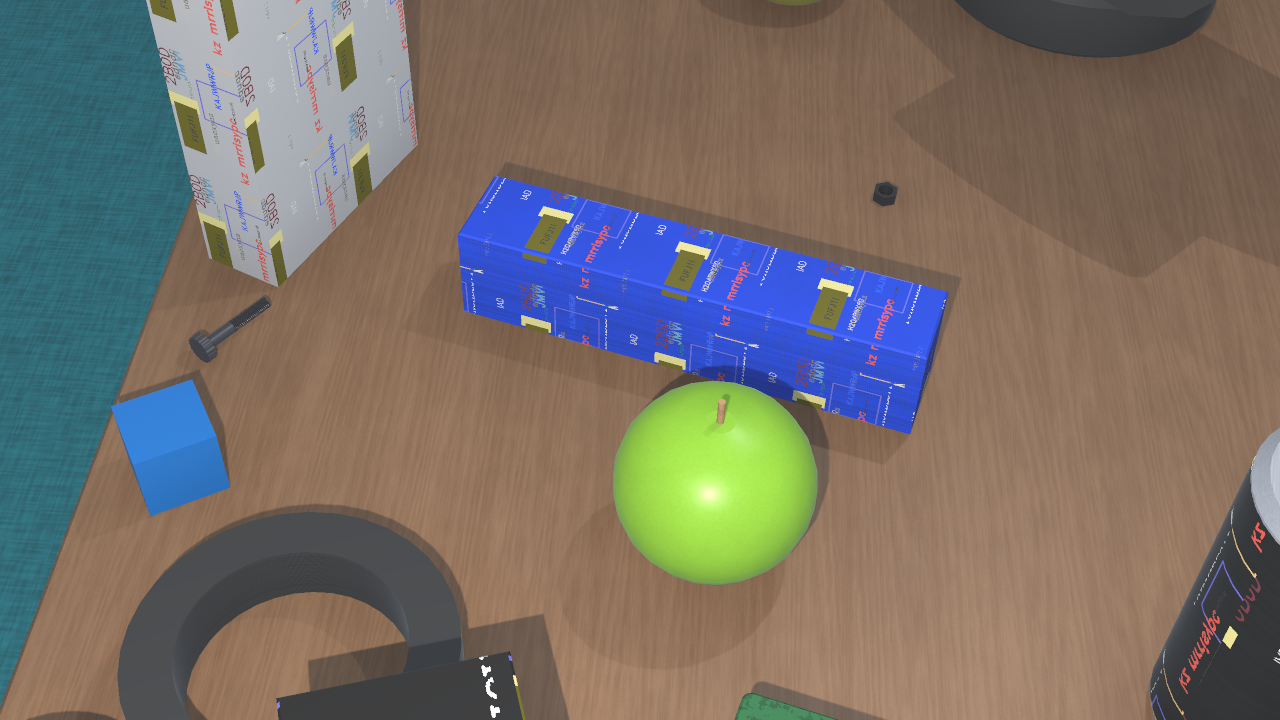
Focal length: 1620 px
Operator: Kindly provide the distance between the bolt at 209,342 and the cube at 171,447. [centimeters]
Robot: 7.2 cm
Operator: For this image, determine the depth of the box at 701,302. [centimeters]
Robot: 61.0 cm
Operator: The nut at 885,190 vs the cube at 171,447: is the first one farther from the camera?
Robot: Yes
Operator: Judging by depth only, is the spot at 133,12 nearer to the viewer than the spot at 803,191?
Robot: No
